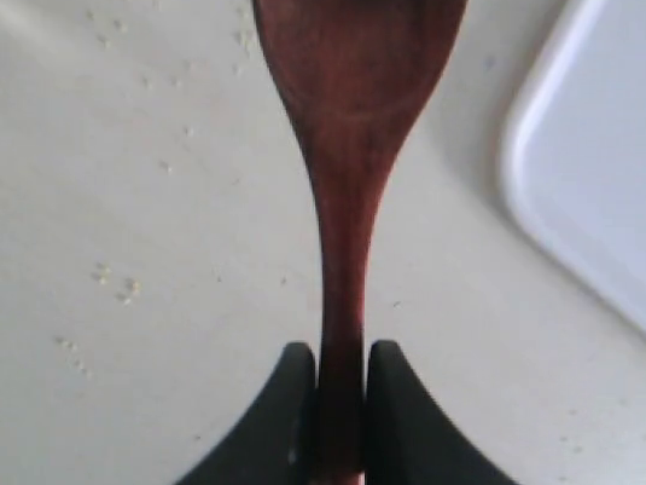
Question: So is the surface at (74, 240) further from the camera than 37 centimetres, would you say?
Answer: No.

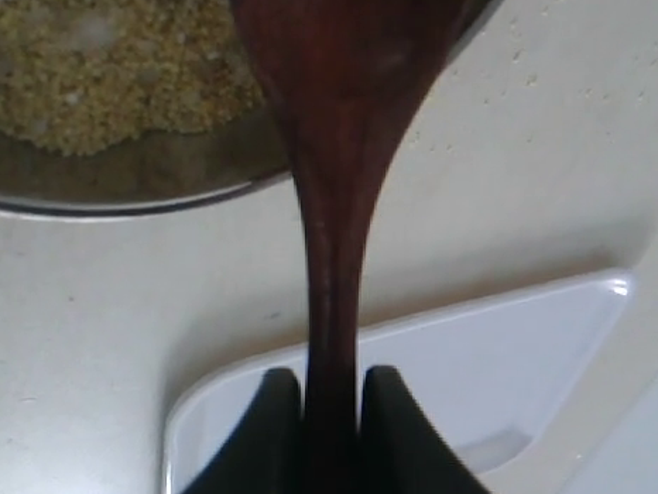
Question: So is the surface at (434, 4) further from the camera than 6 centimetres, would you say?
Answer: Yes.

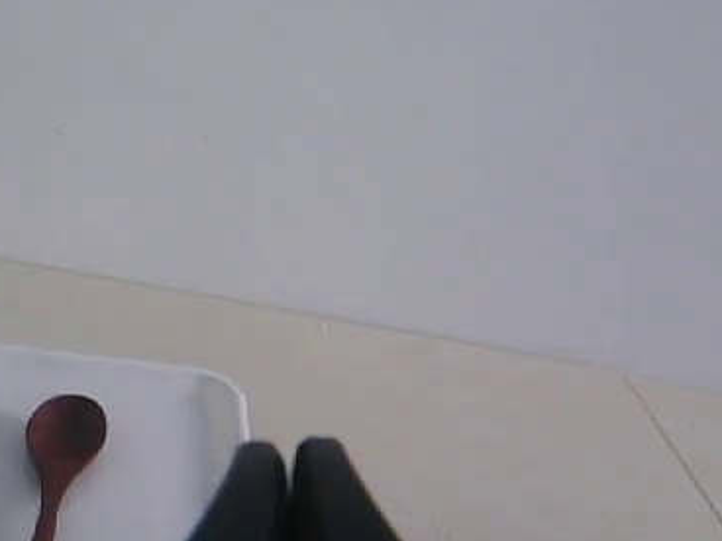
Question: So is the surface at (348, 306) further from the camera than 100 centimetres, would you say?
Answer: No.

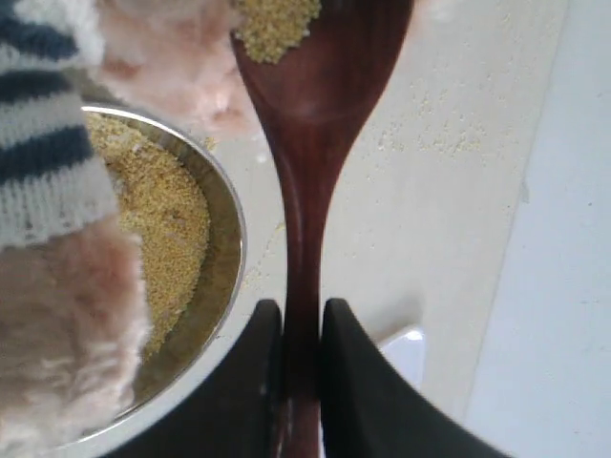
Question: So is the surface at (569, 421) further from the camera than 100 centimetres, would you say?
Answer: No.

